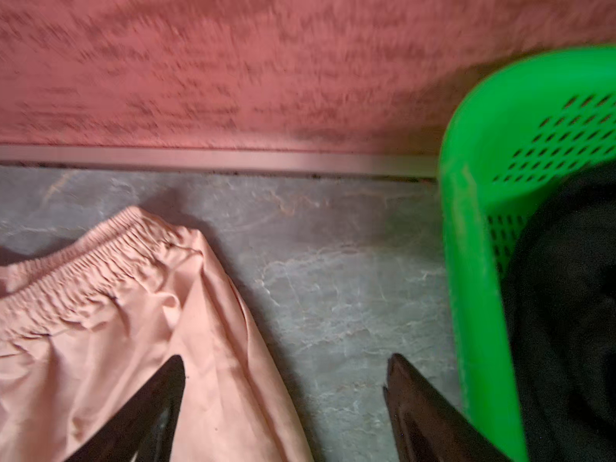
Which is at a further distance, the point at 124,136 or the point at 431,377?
the point at 124,136

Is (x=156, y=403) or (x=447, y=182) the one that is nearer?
(x=156, y=403)

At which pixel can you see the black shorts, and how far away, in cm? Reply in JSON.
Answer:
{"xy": [588, 300], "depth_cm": 15.2}

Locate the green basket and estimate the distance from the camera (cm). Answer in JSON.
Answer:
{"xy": [472, 240], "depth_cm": 12.2}

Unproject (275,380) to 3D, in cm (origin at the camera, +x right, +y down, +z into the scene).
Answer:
(-2.4, 9.7, 18.2)

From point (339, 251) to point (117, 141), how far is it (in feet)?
0.890

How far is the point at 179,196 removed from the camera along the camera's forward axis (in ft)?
0.787

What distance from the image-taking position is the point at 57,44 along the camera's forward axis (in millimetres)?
158

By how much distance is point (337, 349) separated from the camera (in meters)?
0.201

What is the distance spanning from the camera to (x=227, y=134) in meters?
0.248

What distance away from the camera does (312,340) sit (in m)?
0.203

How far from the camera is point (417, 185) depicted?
0.235 metres

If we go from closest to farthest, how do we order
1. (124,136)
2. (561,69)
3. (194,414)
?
1. (561,69)
2. (194,414)
3. (124,136)

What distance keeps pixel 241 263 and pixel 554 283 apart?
0.207 metres

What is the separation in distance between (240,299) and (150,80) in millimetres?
174

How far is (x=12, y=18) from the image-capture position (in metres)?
0.141

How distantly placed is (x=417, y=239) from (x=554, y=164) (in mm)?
98

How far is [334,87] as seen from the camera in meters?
0.186

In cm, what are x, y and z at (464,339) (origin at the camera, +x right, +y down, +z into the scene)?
(6.5, 4.2, 11.8)
